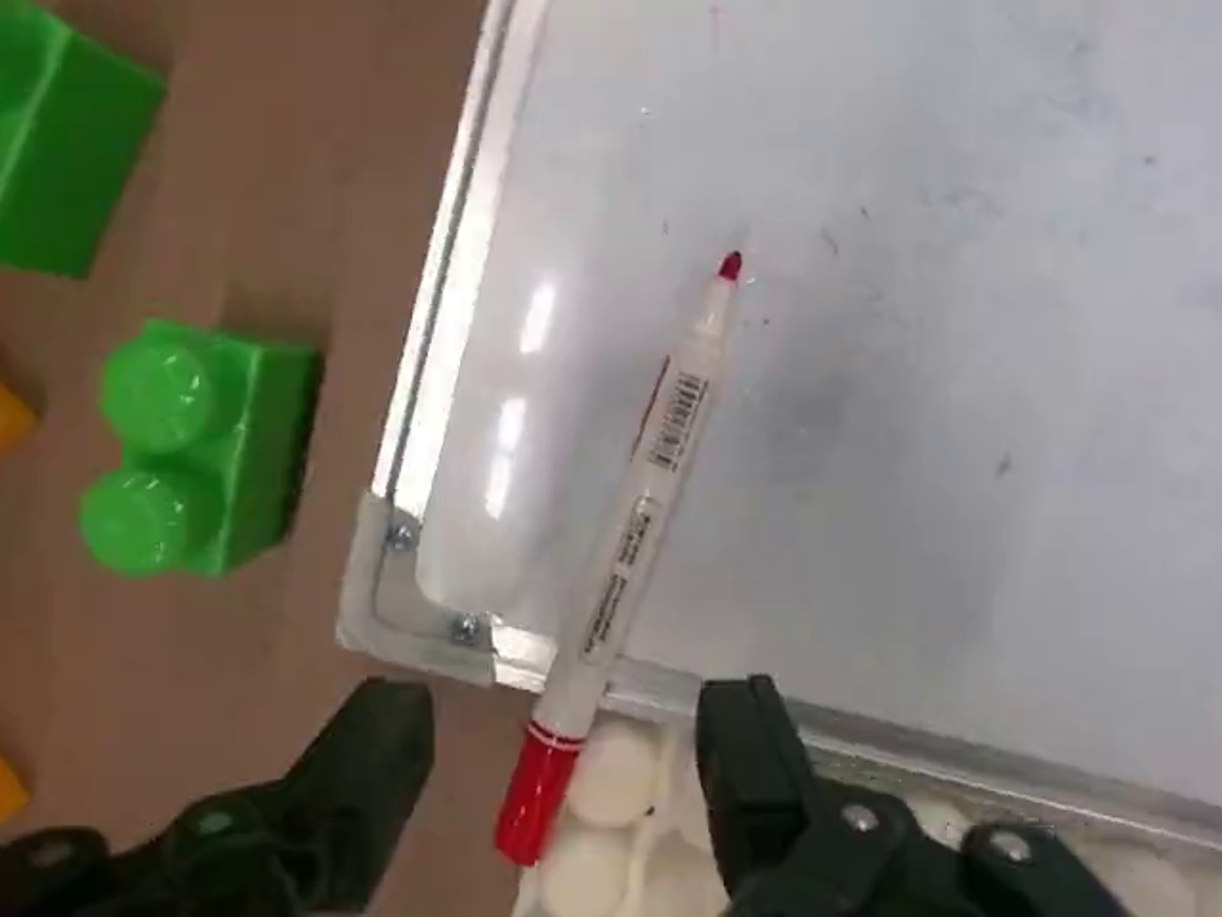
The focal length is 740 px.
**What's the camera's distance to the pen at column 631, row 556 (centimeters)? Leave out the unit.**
19

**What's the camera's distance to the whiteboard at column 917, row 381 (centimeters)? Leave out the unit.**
20

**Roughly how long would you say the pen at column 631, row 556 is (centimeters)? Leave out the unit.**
17

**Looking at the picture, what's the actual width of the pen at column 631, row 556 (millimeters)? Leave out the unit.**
15

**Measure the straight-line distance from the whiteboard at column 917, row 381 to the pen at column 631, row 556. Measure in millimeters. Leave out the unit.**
90

